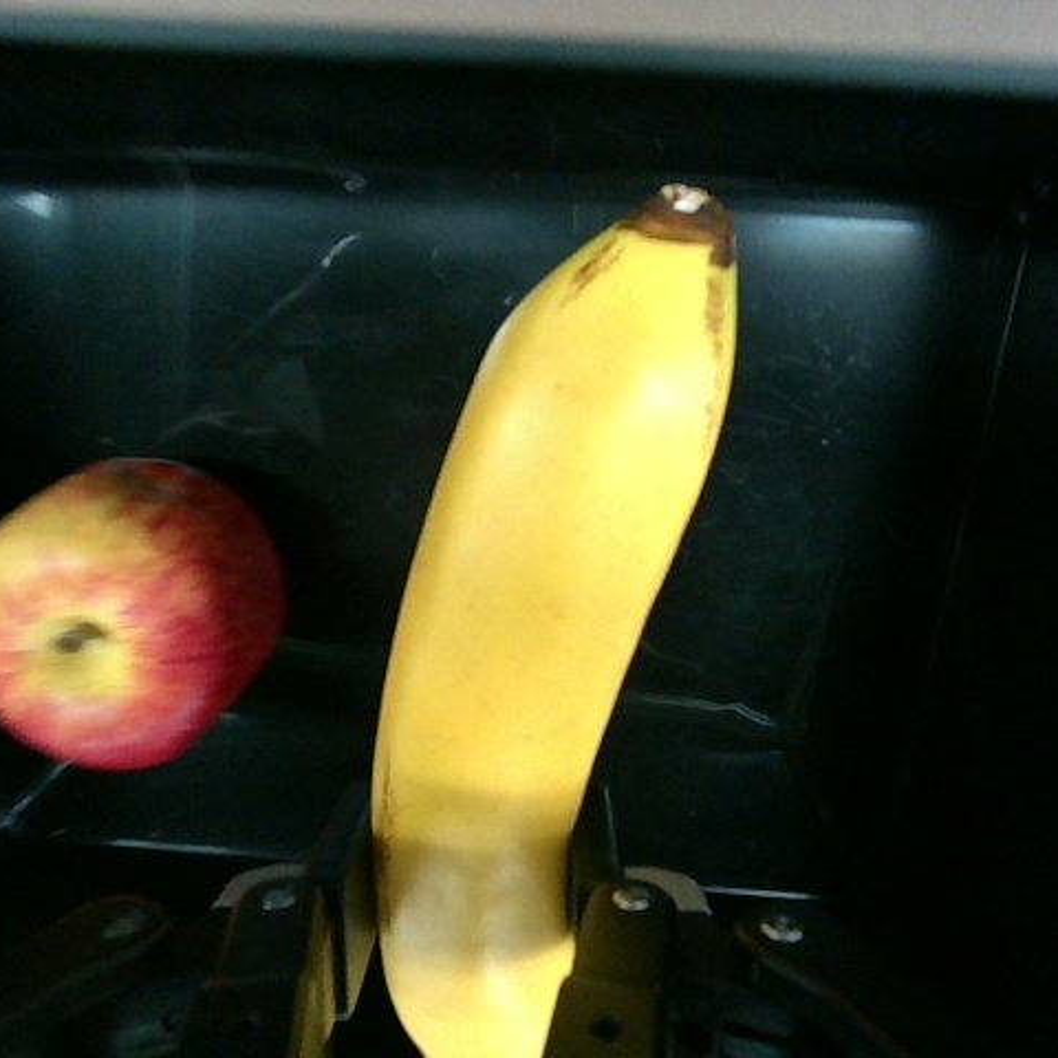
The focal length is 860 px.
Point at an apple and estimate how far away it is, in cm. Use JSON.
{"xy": [117, 607], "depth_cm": 18.8}
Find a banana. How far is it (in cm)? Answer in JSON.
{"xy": [574, 472], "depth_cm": 10.9}
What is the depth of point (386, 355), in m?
0.232
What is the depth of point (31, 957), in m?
0.102
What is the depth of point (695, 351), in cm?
10.8
